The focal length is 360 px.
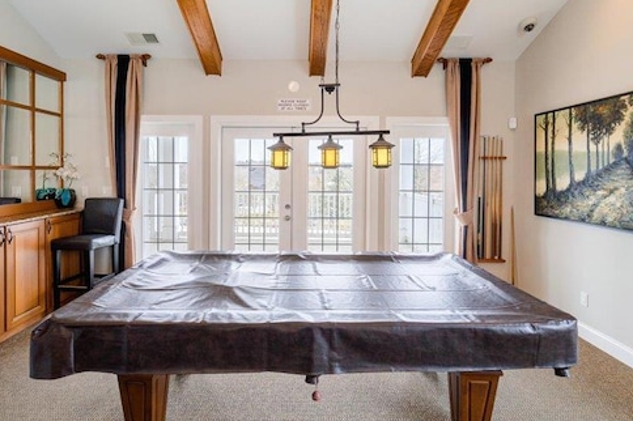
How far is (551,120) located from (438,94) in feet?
3.70

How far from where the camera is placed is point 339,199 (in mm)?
4169

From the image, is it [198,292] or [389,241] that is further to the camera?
[389,241]

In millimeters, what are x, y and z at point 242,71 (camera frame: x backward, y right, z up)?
(-3941, -841, 1588)

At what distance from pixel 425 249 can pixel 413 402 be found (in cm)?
218

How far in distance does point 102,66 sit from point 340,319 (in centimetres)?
407

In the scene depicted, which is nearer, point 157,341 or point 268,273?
point 157,341

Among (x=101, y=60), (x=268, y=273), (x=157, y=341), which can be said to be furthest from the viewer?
(x=101, y=60)

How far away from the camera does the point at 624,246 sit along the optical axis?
2.86m

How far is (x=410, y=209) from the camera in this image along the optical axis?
4194 millimetres

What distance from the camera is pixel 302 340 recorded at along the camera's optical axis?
4.91ft

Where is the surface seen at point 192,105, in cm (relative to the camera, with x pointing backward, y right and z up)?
(-396, -141, 120)

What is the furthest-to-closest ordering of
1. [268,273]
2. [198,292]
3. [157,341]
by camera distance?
1. [268,273]
2. [198,292]
3. [157,341]

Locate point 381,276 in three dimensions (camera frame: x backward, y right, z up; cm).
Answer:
(-228, 40, -41)

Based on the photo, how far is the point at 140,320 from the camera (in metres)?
1.49

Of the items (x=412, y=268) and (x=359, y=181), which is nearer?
(x=412, y=268)

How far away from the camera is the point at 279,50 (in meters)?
3.79

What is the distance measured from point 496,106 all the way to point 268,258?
10.4ft

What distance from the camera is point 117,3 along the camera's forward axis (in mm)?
3198

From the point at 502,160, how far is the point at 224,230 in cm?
331

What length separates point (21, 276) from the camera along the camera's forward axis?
122 inches

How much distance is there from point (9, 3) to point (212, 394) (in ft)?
13.1

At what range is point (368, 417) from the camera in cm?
215
